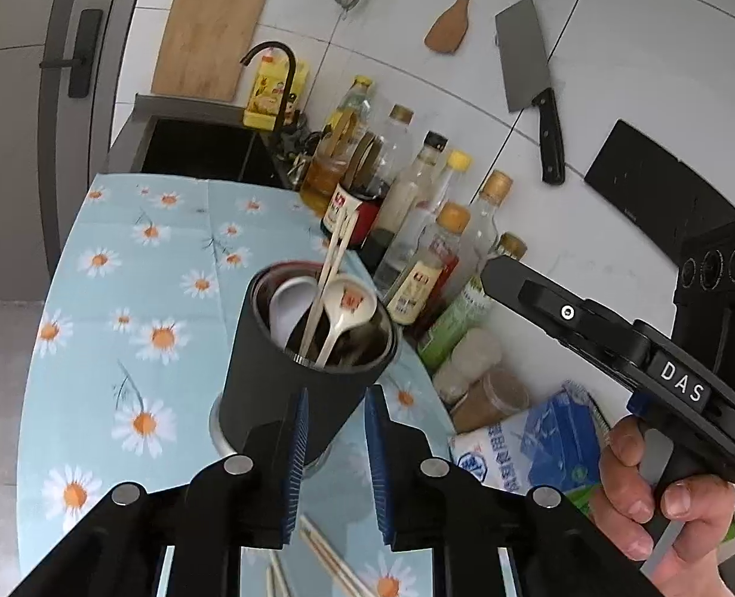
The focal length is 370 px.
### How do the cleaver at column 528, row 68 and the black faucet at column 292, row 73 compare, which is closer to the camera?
the cleaver

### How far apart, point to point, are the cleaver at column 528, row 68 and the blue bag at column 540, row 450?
464mm

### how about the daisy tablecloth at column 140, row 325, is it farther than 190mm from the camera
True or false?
true

